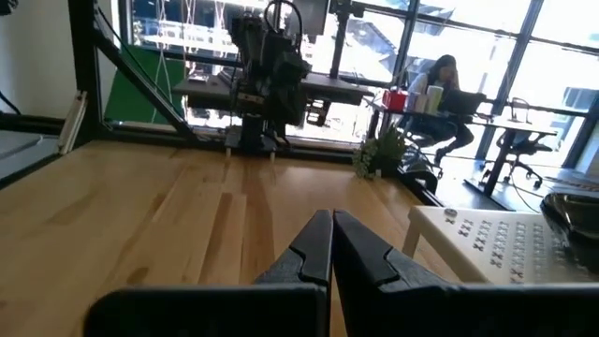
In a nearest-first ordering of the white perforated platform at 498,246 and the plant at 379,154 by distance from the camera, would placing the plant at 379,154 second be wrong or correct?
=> Correct.
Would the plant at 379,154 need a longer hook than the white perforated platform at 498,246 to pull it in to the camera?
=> Yes.
